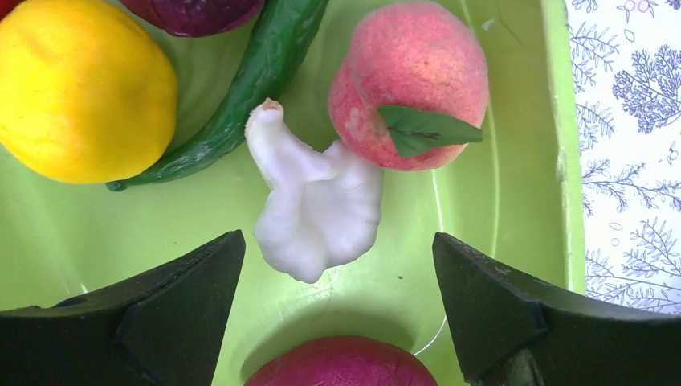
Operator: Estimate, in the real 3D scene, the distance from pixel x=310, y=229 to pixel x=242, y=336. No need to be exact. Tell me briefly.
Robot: Approximately 9cm.
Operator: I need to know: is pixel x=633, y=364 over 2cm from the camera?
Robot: Yes.
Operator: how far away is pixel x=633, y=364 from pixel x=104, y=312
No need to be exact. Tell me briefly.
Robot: Roughly 9cm.
